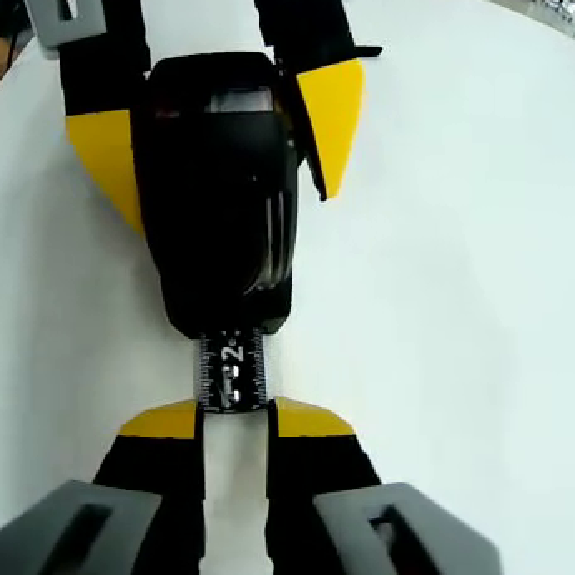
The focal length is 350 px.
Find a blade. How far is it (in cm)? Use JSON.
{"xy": [233, 371], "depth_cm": 11.6}
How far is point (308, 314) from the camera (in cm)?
14.0
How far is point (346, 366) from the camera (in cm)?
12.9
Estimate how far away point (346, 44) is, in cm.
8.7
